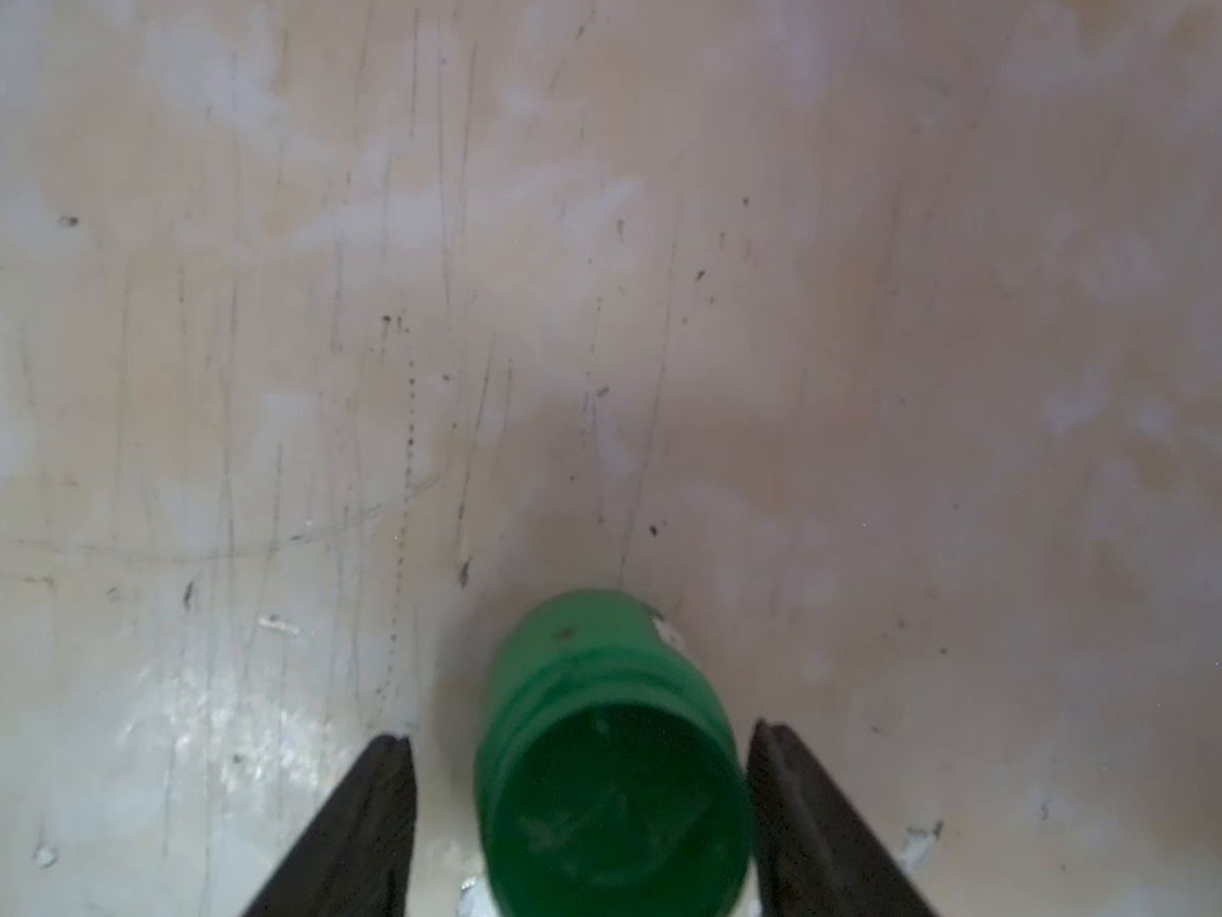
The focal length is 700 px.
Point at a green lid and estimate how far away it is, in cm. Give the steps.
Location: (639, 856)
Endpoints: (477, 799), (741, 775)
Apparent span = sqrt((741 - 477)^2 + (799 - 775)^2) = 265 px
Actual span ≈ 3.3 cm
Distance = focal length * actual span / apparent span = 700 * 3.3 / 265 = 8.7 cm
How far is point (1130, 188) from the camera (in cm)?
11.4
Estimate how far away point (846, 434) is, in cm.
11.1
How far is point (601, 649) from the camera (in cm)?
9.1
